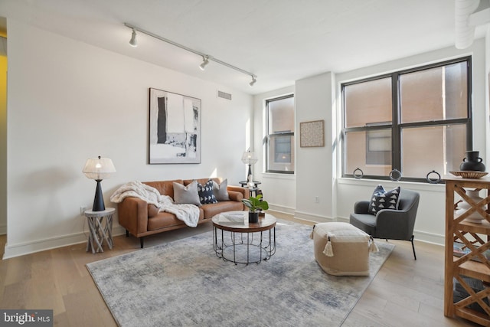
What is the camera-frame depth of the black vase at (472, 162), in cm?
188.5
